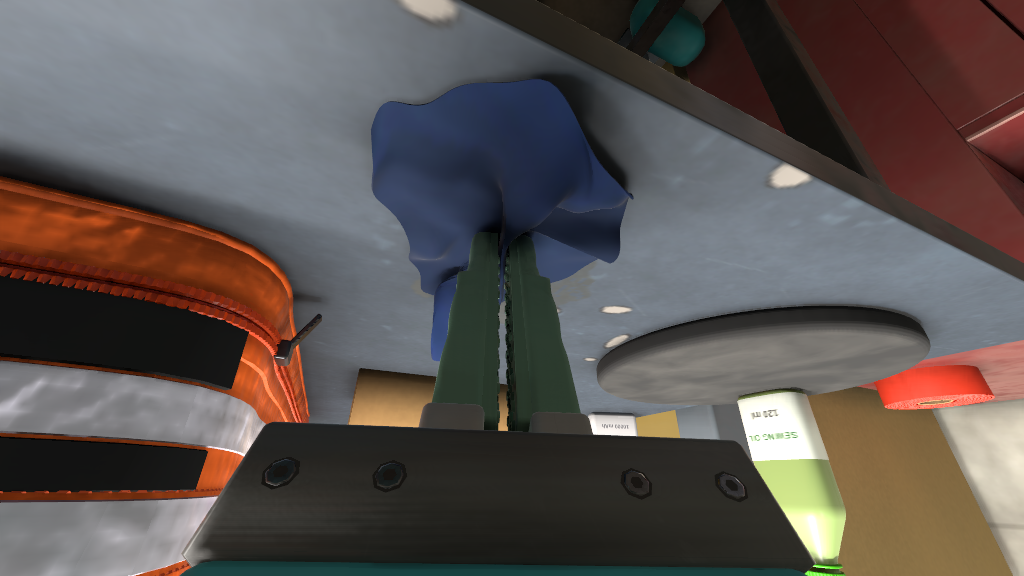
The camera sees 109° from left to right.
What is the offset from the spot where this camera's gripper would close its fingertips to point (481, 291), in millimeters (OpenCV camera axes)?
(-5, 18, -49)

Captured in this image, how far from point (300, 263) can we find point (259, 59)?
11.3 cm

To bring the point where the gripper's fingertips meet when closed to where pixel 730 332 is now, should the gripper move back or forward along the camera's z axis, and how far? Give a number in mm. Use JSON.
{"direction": "forward", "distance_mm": 63}

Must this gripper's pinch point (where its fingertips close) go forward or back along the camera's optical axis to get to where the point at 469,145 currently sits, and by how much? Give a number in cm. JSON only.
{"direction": "back", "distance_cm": 5.0}

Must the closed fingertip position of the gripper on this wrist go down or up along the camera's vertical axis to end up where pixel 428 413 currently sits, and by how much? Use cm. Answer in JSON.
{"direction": "down", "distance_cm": 4.2}

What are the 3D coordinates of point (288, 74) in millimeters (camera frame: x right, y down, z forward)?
(-62, -59, 102)

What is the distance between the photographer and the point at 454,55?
97mm

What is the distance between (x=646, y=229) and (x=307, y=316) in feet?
0.73

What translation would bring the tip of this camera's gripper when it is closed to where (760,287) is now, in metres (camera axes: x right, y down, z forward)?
(0.142, 0.017, 0.039)

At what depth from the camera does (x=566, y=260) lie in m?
0.18

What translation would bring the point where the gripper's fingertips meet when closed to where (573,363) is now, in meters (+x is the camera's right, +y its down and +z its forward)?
(0.061, 0.086, 0.173)

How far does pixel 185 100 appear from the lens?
0.11 metres

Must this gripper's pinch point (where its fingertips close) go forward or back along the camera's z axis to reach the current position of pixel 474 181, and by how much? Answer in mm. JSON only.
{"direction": "back", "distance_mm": 32}

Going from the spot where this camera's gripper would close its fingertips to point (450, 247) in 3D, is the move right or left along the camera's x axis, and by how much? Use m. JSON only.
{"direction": "left", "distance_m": 0.023}

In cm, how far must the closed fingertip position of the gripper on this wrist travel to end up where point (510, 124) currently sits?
6.8

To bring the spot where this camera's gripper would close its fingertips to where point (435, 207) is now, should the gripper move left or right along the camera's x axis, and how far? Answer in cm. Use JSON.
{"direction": "left", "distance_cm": 2.5}

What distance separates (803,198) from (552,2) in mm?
910

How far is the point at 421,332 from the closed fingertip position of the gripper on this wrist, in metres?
0.14

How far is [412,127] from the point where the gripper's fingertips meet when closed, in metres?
0.07

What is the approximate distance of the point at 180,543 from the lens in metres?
0.13
